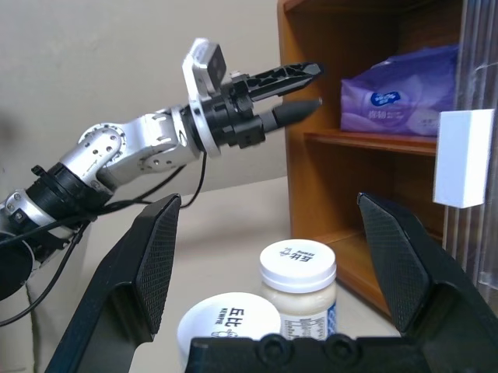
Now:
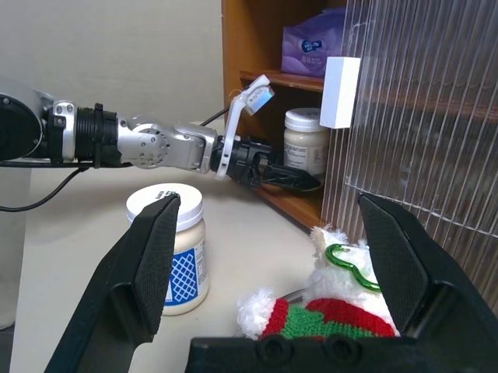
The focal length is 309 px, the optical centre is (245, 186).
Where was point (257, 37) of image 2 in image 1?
[317, 94]
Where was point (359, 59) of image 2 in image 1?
[490, 111]
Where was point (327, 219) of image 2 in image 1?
hidden
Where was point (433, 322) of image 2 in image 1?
on the gripper
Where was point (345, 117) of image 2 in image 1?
[475, 190]
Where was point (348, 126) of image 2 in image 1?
[481, 202]
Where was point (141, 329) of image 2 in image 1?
on the gripper
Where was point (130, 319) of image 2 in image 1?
on the gripper
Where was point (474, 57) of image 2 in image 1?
out of view
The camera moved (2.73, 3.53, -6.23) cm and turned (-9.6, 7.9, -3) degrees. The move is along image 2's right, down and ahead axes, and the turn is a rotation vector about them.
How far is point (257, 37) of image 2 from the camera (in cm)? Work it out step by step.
Match in image 1: (317, 94)
Lens distortion: small
With the camera's turn undone = (317, 94) rotated by (9.6, -7.9, 3) degrees = (283, 40)
Shift in x = 283 - 257 = 26 px
Pixels from centre = 283 - 245 = 38 px
Depth = (focal length × move right - pixels from centre × move ahead) / shift = (309 × 2.73 - 38 × (-6.23)) / 26 = (843.57 - (-236.74)) / 26 = 1080.31 / 26 = 41.6 cm
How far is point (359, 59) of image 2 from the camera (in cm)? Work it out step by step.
Match in image 1: (490, 111)
Lens distortion: small
With the camera's turn undone = (490, 111) rotated by (9.6, -7.9, 3) degrees = (442, 75)
Shift in x = 442 - 359 = 83 px
Pixels from centre = 442 - 245 = 197 px
Depth = (focal length × move right - pixels from centre × move ahead) / shift = (309 × 2.73 - 197 × (-6.23)) / 83 = (843.57 - (-1227.31)) / 83 = 2070.88 / 83 = 25.0 cm
